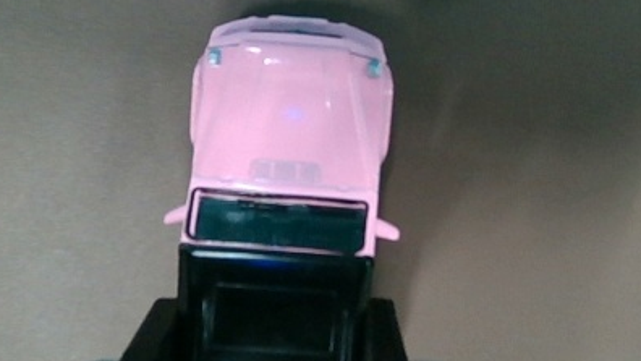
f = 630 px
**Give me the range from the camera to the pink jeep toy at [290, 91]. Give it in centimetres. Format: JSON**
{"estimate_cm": 14.5}

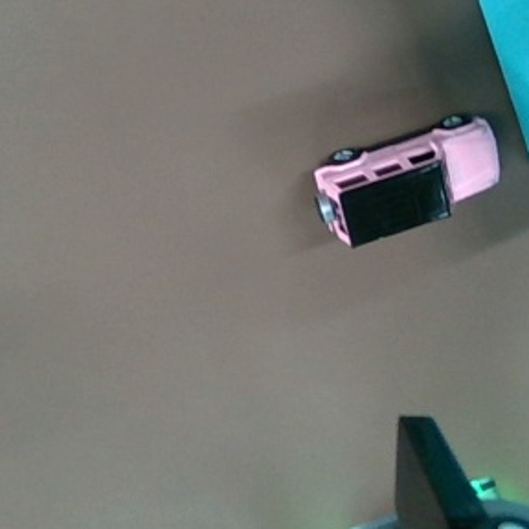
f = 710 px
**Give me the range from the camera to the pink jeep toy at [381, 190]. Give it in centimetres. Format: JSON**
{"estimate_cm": 45.6}

